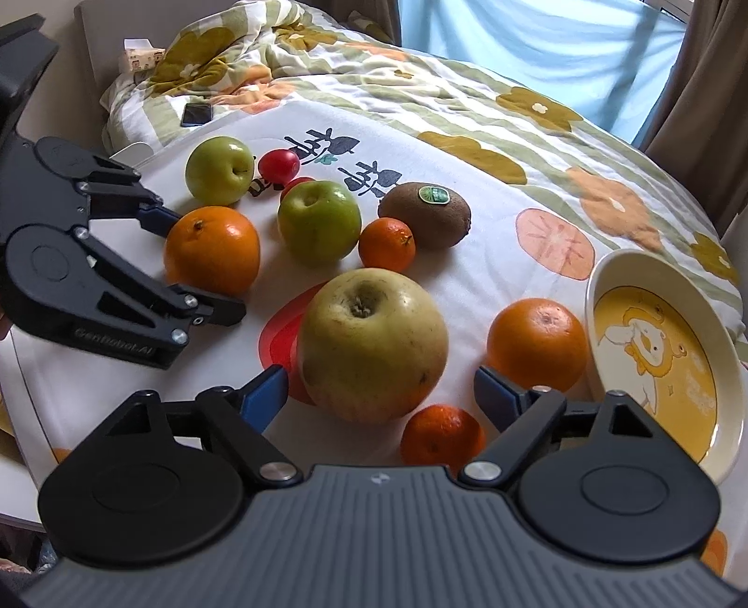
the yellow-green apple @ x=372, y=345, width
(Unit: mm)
65 millimeters.

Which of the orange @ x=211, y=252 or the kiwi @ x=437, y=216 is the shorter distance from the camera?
The orange.

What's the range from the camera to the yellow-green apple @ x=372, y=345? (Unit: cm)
13.3 centimeters.

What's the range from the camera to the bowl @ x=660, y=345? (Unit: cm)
21.0 centimeters.

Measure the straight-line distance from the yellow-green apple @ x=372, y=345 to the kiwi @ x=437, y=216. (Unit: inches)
4.7 inches.

